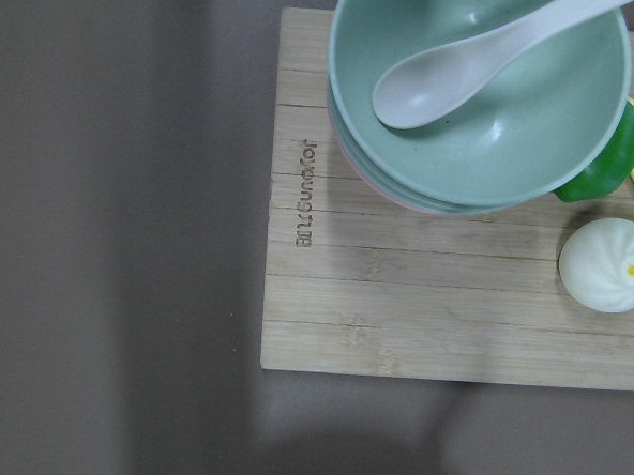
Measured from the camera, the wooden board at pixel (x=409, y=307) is 33 centimetres away.
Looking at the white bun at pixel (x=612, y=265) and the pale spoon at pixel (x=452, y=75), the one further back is the white bun.
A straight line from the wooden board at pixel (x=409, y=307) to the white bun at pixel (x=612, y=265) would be 12 centimetres long.
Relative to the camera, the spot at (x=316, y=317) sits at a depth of 33 centimetres.
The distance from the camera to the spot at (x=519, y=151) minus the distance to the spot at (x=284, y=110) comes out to -7 centimetres.
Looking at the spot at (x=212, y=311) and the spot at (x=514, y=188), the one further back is the spot at (x=212, y=311).
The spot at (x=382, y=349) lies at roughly 33 centimetres from the camera.
